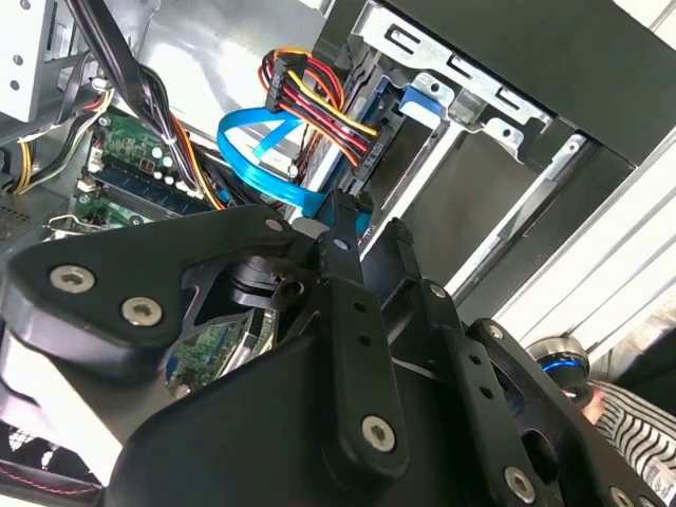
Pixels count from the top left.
**Question:** How far is point [62, 319] from where the picture was taken? I need it in inches.
**Answer:** 2.4 inches

**Question:** ok so point [176, 42] and point [653, 334], which one is further away from the camera in this shot
**Answer:** Point [653, 334]

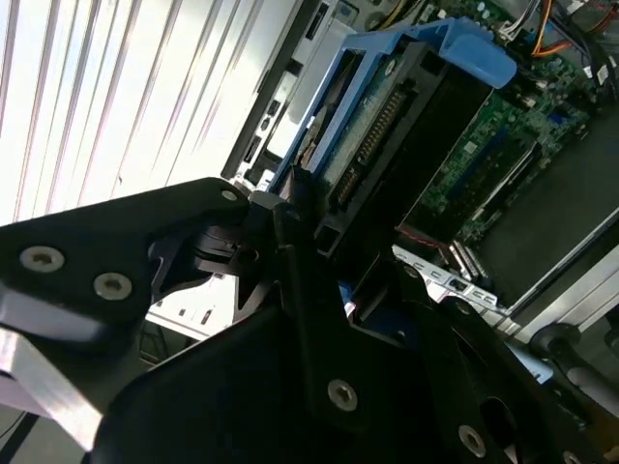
**Question:** How far is point [236, 389] from where the picture was taken? I need it in inches.
**Answer:** 2.6 inches

**Question:** ok so point [112, 202] and point [369, 101], which one is further away from the camera in this shot
**Answer:** Point [369, 101]

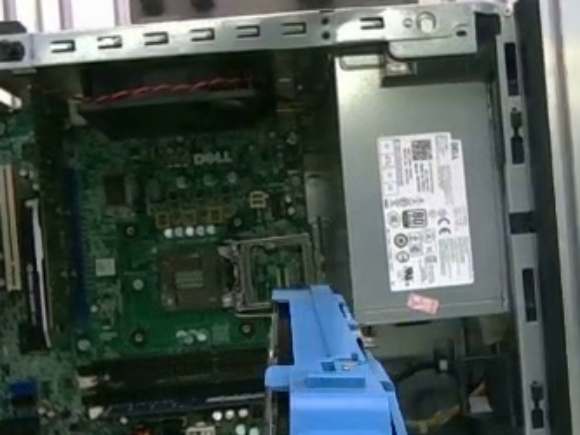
**Question:** How far is point [445, 327] from where the picture was taken? I need it in inches.
**Answer:** 19.7 inches

**Question:** ok so point [525, 120] and point [122, 333], which one is further away from the camera in this shot
**Answer:** Point [122, 333]

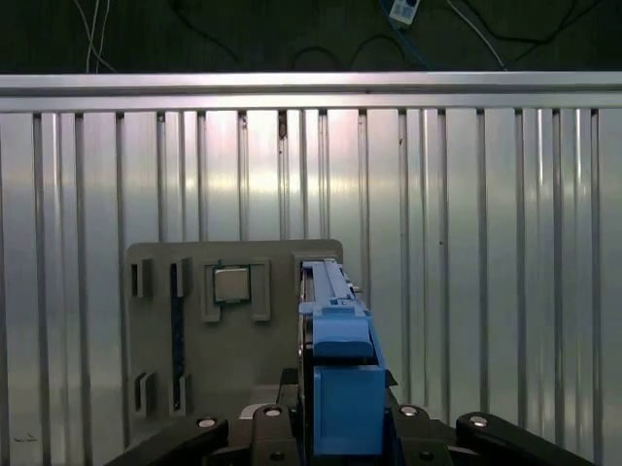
**Question:** How far is point [51, 22] from where the picture was taken? I need it in inches.
**Answer:** 46.9 inches

**Question:** ok so point [169, 316] and point [314, 20], which one is further away from the camera in this shot
**Answer:** Point [314, 20]

